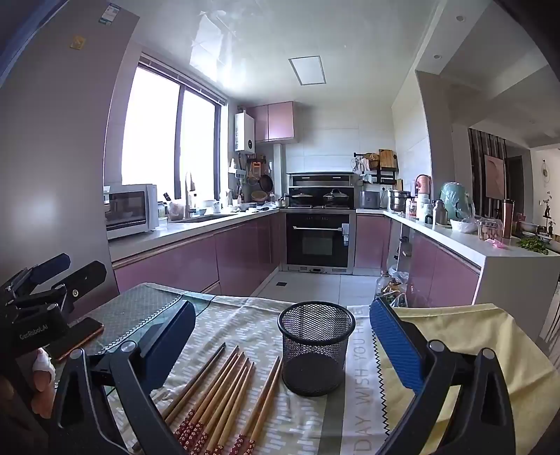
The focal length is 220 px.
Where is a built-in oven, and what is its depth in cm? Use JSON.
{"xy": [319, 236], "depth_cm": 252.5}
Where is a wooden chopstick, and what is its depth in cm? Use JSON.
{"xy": [277, 365], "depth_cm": 27.6}
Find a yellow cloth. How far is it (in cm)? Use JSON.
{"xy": [438, 324], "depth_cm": 31.1}
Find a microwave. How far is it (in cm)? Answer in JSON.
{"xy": [131, 206], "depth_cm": 85.2}
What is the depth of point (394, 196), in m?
1.962
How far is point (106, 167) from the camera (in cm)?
96.3
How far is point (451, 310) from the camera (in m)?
0.340
